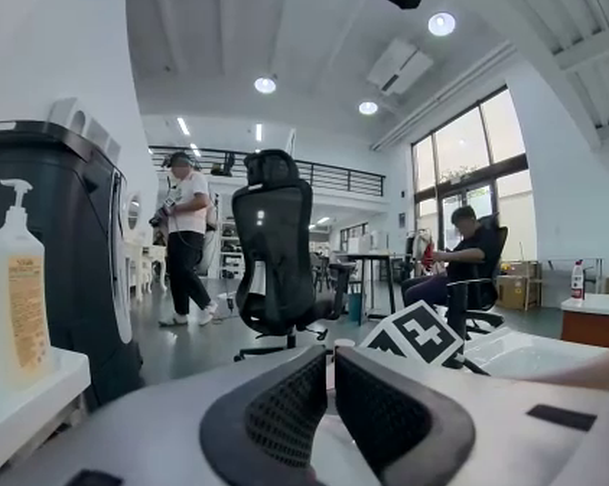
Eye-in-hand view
Q: Where along the depth axis is pixel (393, 153), counting from the camera?
A: around 6.26 m
Q: For pixel (183, 329) and pixel (325, 191), whose distance to the camera is larger?
A: pixel (325, 191)
Q: More than 5 m between the camera and pixel (514, 237)? (Y/N)
A: N
Q: distance camera pixel (404, 270)
A: around 5.29 m
Q: Order pixel (212, 58) and pixel (380, 178) by distance to the camera: which is closest?
A: pixel (212, 58)
